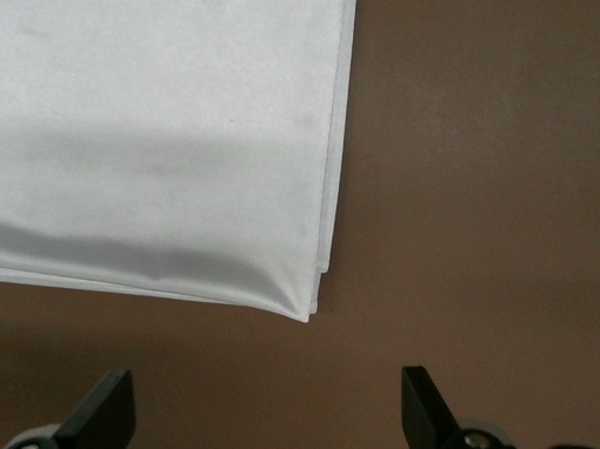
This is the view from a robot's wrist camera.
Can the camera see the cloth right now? yes
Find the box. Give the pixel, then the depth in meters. I can't see the box here.
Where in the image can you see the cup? No cup in view, so I can't say.
